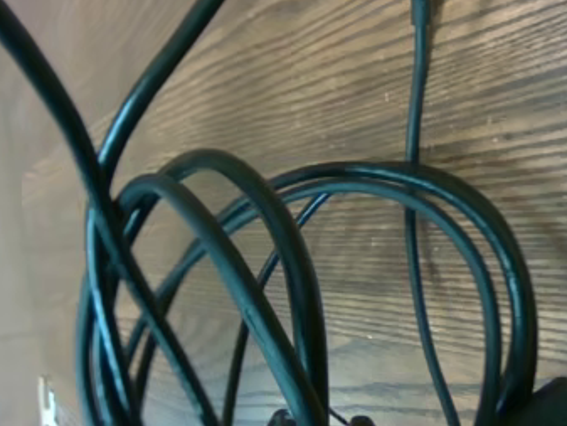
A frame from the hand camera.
Taking depth into account, what's the distance between the spot at pixel 68,229 and the spot at pixel 106,335? approx. 53.8 cm
Let me know the depth of the spot at pixel 551,330. approx. 16.0 cm
Guess how far the spot at pixel 418,130 is from the lens. approx. 19.7 cm
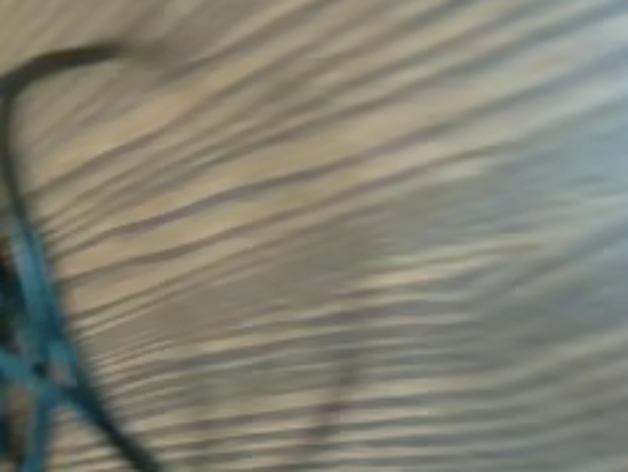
Taking depth into account, what's the distance between the spot at pixel 604,418 and the spot at pixel 207,333? approx. 10.3 cm
Let me know the depth of the spot at pixel 163,9. approx. 23.1 cm
Guess how far the spot at pixel 176,56 is from the lens. approx. 22.9 cm
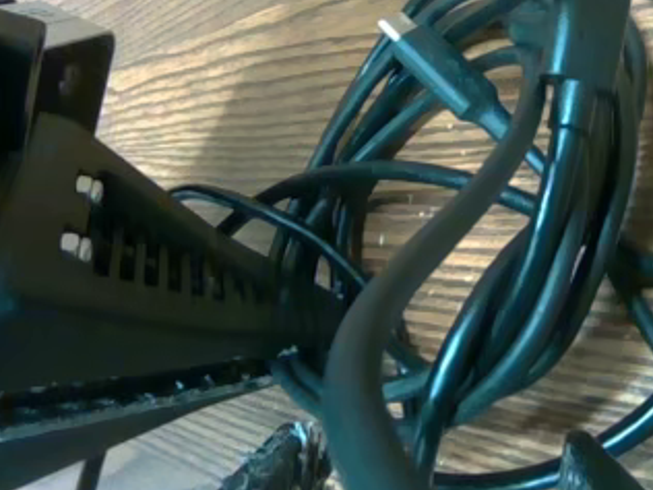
Taking depth into account, what's the distance between the spot at pixel 598,375 and the spot at pixel 178,323? approx. 8.3 cm
Let me know the depth of the spot at pixel 598,375. approx. 13.1 cm
Guess how far the spot at pixel 643,404 is from the lens. approx. 11.7 cm
